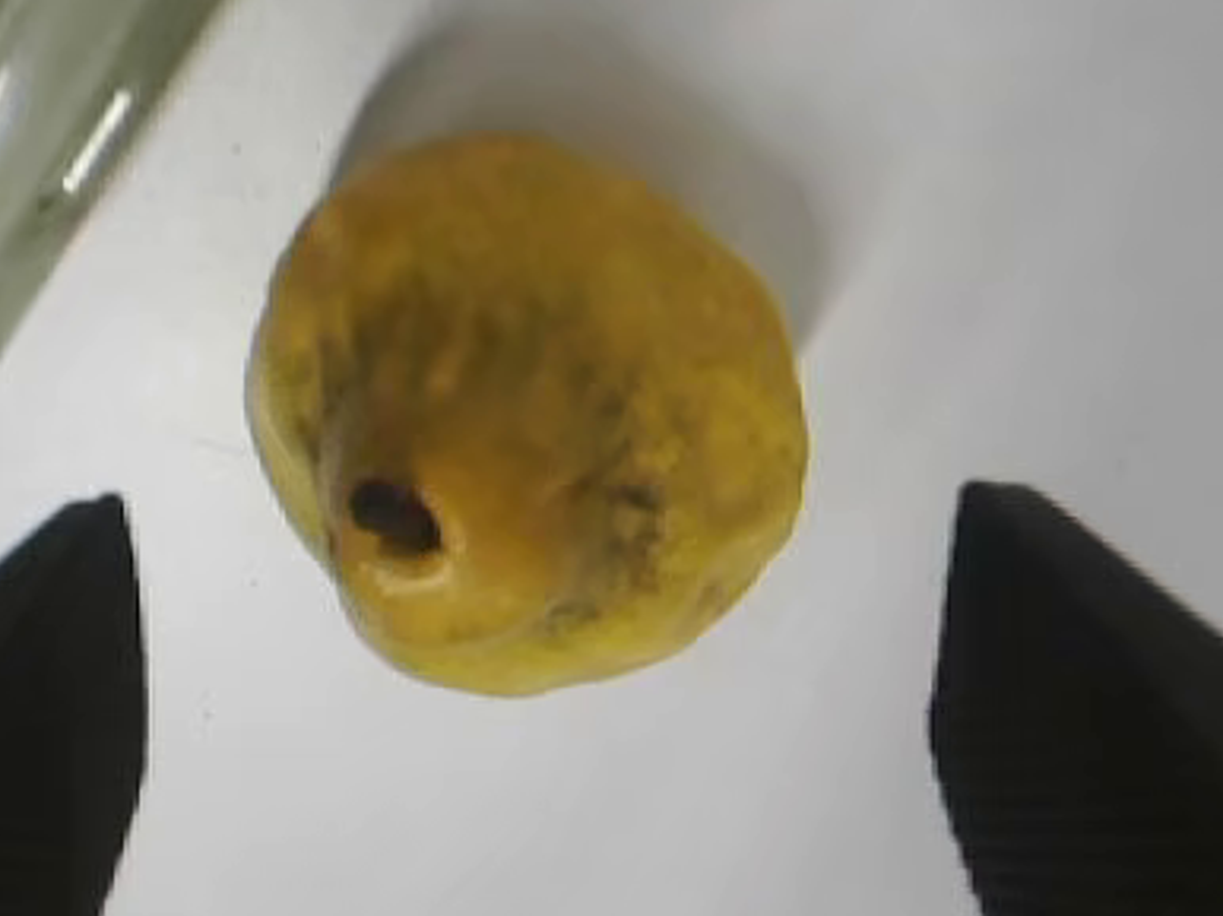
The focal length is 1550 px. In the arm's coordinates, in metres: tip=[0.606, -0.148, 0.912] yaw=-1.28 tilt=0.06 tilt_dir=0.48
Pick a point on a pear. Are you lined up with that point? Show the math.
Pear: at (530, 410)
Going straight down, the gripper lands at: (532, 290)
Error right in the image ≈ -0.001 m
Error up in the image ≈ -0.009 m
Image right, in the arm's axes = (cos(yaw), sin(yaw)) = (cos(-1.28), sin(-1.28)) = (0.287, -0.958)
Image up, in the arm's axes = (-sin(yaw), cos(yaw)) = (0.958, 0.287)
Move = error right × image right + error up × image up = -0.001 × (0.287, -0.958) + (-0.009) × (0.958, 0.287) = (-0.009, -0.002) m
Target = tip + move = (0.606, -0.148) + (-0.009, -0.002) = (0.597, -0.150) m
Length of the move = √((-0.009)² + (-0.002)²) = 0.009 m
Lined up (within 0.02 m)? 0.009 < 0.02, so yes
